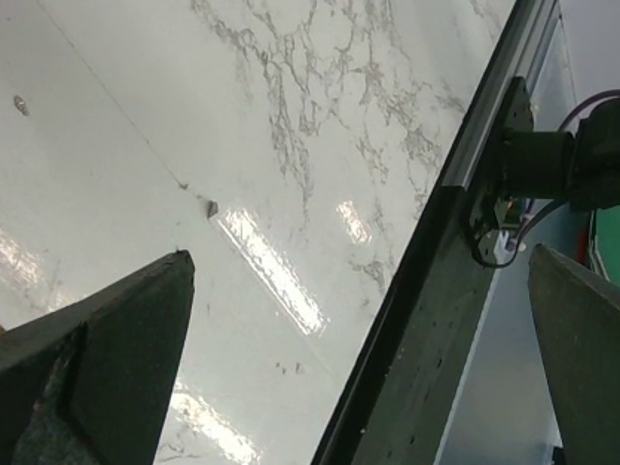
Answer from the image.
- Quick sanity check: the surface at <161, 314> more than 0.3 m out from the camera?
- no
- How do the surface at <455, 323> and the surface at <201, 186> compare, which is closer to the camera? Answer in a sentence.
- The surface at <201, 186> is closer.
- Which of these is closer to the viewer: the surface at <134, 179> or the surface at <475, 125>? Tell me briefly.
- The surface at <134, 179>, I think.
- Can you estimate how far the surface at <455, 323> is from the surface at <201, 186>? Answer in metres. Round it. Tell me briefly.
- Roughly 0.30 m.
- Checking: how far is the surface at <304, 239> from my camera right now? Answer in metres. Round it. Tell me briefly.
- About 0.31 m.
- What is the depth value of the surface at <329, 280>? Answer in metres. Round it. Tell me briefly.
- 0.33 m.
